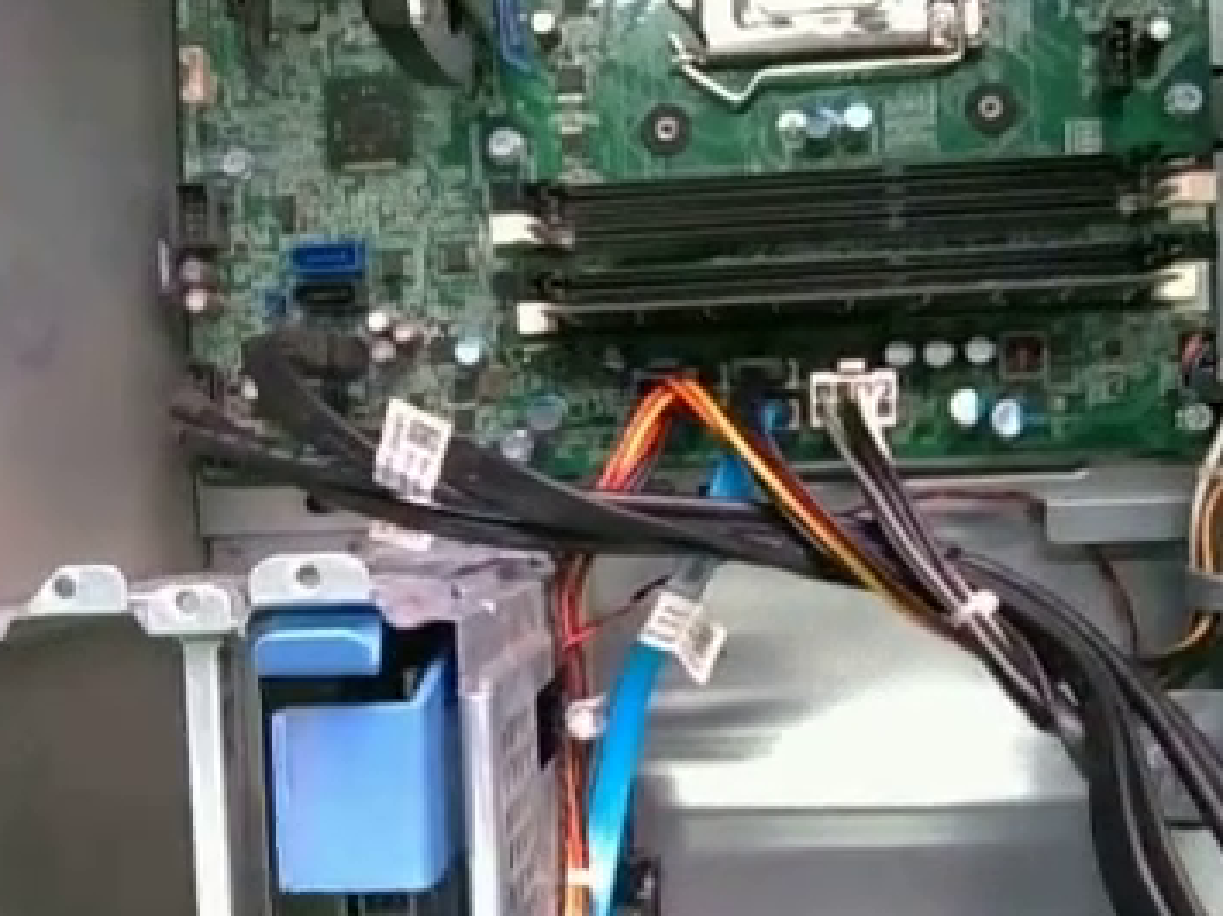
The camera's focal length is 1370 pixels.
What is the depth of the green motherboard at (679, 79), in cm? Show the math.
True size ≈ 24.2 cm
Opposite edges: (180, 79), (1210, 79)
Size in pixels = 1210 - 180 = 1030 px
Distance = focal length · true size / size in pixels = 1370 · 24.2 / 1030 = 32.2 cm
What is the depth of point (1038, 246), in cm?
31.0
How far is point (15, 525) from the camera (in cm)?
25.9
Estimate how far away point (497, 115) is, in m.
0.326
